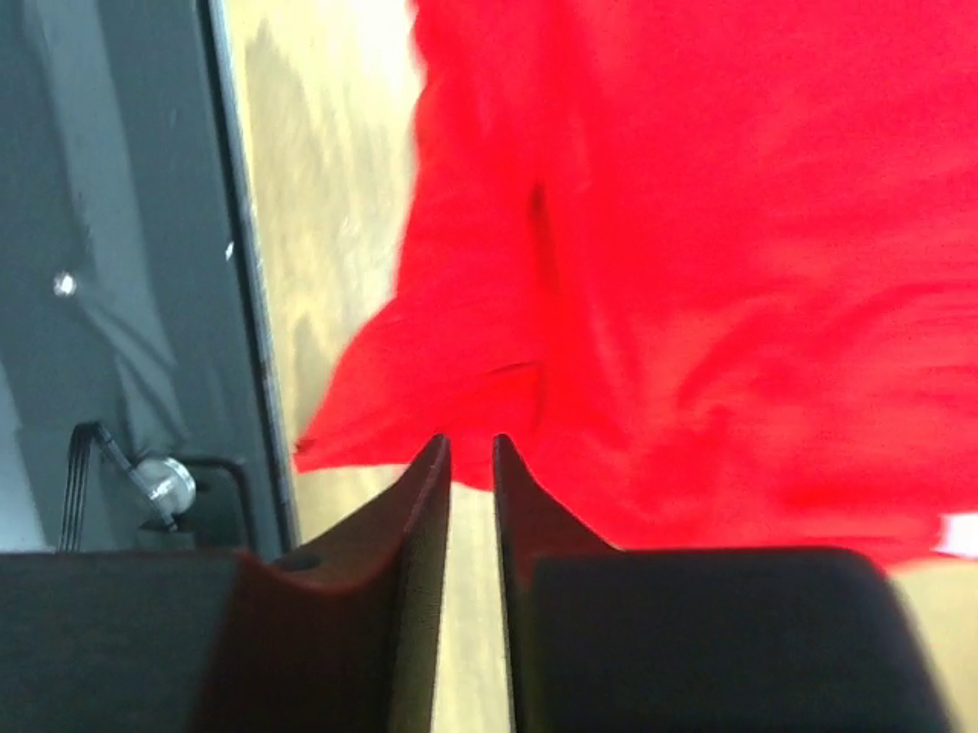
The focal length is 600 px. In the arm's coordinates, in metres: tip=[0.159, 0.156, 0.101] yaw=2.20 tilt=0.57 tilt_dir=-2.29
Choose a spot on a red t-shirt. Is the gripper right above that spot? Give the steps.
Red t-shirt: pixel (688, 274)
Going straight down, the gripper lands at: (506, 357)
Gap right in the image ~ 0.065 m
Gap up in the image ~ 0.030 m
Image right, in the arm's axes = (cos(yaw), sin(yaw)) = (cos(2.20), sin(2.20)) = (-0.589, 0.808)
Image up, in the arm's axes = (-sin(yaw), cos(yaw)) = (-0.808, -0.589)
Move = gap right * image right + gap up * image up = 0.065 * (-0.589, 0.808) + 0.030 * (-0.808, -0.589) = (-0.063, 0.035) m
Target = tip + move = (0.159, 0.156) + (-0.063, 0.035) = (0.096, 0.191) m
Distance to move = sqrt((-0.063)**2 + 0.035**2) = 0.072 m
Lined up (within 0.02 m)? 0.072 >= 0.02, so no
